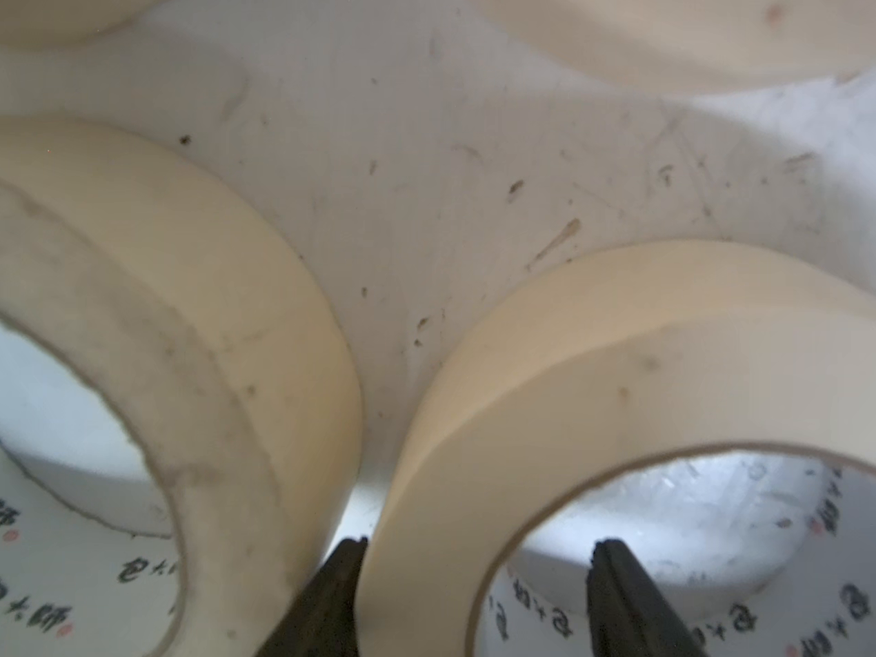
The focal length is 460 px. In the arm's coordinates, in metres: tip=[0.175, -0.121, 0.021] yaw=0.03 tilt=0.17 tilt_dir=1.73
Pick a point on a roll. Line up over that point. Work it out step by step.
Roll: pixel (859, 502)
Where the gripper would land: (482, 562)
Gap right in the picture ≈ 0.077 m
Gap up in the picture ≈ 0.011 m
Picture right, in the arm's axes = (cos(yaw), sin(yaw)) = (cos(0.03), sin(0.03)) = (1.000, 0.030)
Picture up, in the arm's axes = (-sin(yaw), cos(yaw)) = (-0.030, 1.000)
Move = gap right * picture right + gap up * picture up = 0.077 * (1.000, 0.030) + 0.011 * (-0.030, 1.000) = (0.077, 0.013) m
New position = tip + move = (0.175, -0.121) + (0.077, 0.013) = (0.252, -0.108) m
Distance to move = sqrt(0.077^2 + 0.013^2) = 0.078 m
Lined up before moving (within 0.02 m)? 0.078 >= 0.02, so no
